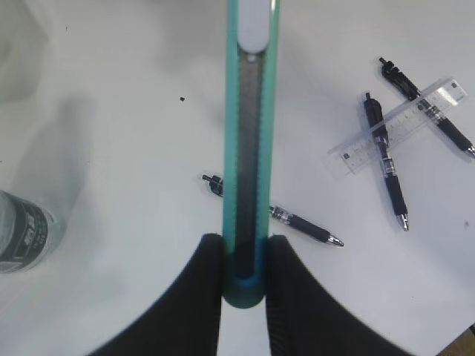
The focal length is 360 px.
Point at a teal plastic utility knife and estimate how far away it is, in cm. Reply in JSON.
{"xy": [251, 148], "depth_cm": 10.6}
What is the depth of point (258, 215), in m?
0.109
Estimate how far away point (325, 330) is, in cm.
6.9
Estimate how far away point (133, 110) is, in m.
0.368
